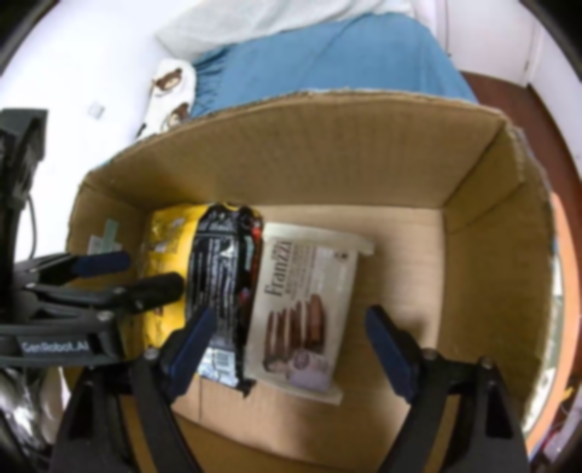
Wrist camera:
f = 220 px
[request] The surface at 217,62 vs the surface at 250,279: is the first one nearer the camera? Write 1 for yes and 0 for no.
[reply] 0
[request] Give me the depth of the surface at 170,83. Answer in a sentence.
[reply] I'd estimate 31.7 in.
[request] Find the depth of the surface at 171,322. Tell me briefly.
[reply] 6.4 in or so.
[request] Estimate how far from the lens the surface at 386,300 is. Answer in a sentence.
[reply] It's roughly 5.7 in from the lens.
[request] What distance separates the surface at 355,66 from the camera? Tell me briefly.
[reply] Close to 23.0 in.
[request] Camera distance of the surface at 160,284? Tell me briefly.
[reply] About 4.9 in from the camera.
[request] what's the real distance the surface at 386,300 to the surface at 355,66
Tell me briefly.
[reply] Straight line: 31.7 in.
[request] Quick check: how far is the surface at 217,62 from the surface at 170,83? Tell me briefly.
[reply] Just about 11.3 in.
